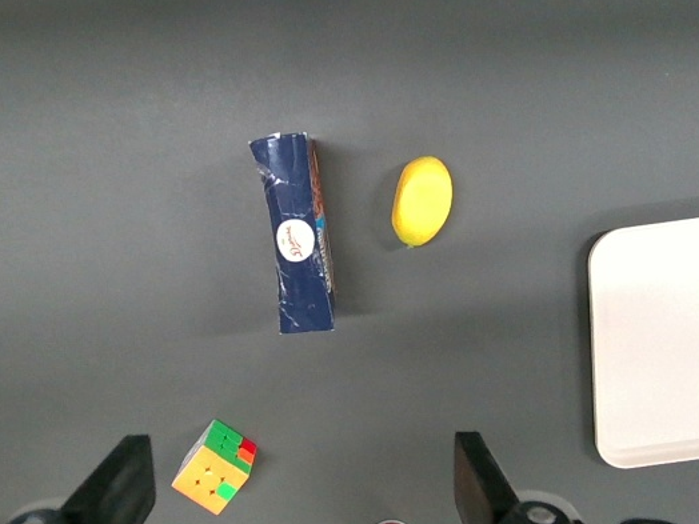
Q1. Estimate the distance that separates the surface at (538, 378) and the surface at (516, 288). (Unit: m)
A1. 0.100

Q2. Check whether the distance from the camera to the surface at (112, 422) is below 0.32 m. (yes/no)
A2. No

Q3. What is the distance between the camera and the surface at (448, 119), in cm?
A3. 48.4

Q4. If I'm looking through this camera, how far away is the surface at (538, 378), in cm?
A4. 53.5

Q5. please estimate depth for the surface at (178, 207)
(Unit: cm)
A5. 48.8

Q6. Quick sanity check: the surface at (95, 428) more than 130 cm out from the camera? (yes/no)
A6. No

